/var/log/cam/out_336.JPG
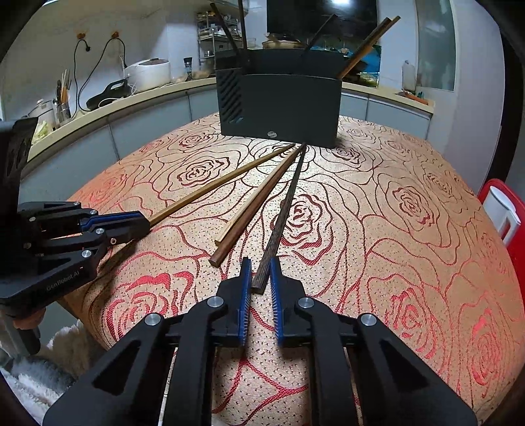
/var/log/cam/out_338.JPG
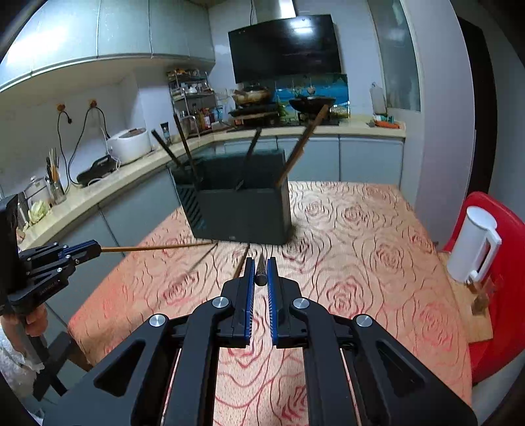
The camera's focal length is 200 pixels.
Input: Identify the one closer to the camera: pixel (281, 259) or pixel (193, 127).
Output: Pixel (281, 259)
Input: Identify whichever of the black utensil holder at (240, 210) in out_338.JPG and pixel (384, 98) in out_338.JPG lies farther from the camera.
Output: Pixel (384, 98) in out_338.JPG
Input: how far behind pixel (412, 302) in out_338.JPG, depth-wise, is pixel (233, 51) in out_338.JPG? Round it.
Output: 103 cm
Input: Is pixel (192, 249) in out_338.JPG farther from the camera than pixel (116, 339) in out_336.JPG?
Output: Yes
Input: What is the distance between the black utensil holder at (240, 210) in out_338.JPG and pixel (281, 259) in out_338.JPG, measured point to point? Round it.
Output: 11 cm
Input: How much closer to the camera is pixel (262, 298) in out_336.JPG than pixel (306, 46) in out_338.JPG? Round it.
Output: 95 cm
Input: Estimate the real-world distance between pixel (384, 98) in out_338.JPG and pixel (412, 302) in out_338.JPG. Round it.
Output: 152 cm
